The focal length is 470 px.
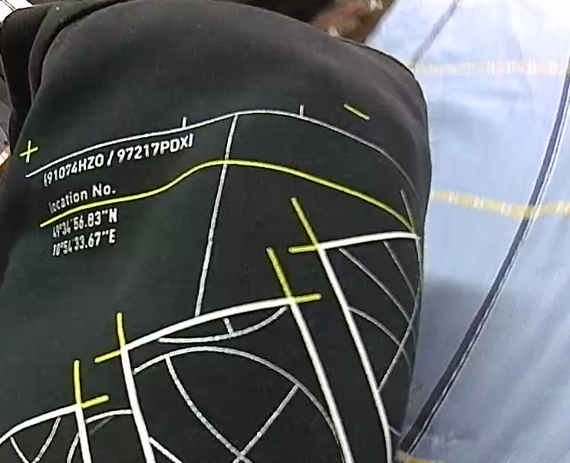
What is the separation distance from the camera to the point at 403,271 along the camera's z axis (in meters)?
0.10

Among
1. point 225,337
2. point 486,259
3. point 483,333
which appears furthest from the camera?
point 486,259

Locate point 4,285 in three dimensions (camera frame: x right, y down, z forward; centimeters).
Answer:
(-7.0, 1.2, 10.4)

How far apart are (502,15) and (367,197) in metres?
0.42

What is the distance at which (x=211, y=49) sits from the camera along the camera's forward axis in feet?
0.40

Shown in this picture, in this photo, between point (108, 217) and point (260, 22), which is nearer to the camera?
point (108, 217)

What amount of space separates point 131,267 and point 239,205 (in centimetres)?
2.6

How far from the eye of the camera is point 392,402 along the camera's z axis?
91 mm

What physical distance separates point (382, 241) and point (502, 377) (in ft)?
0.43

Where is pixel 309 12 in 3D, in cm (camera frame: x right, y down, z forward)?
(13.4, -80.2, 161.5)

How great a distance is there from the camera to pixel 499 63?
0.36m

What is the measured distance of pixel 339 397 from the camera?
0.09m

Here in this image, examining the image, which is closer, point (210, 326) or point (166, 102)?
point (210, 326)

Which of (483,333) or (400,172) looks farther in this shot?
(483,333)

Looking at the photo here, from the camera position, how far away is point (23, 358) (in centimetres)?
8.7

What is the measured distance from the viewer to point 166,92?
4.69 inches

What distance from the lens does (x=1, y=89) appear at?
375.2cm

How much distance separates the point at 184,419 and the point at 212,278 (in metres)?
0.03

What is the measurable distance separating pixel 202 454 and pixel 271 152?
0.07 meters

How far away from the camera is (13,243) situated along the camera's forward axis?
4.28 inches

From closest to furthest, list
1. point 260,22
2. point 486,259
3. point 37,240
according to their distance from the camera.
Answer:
1. point 37,240
2. point 260,22
3. point 486,259

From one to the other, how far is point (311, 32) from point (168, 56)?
0.04 metres

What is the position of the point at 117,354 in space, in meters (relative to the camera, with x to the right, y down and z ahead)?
(-0.031, 0.023, 0.083)
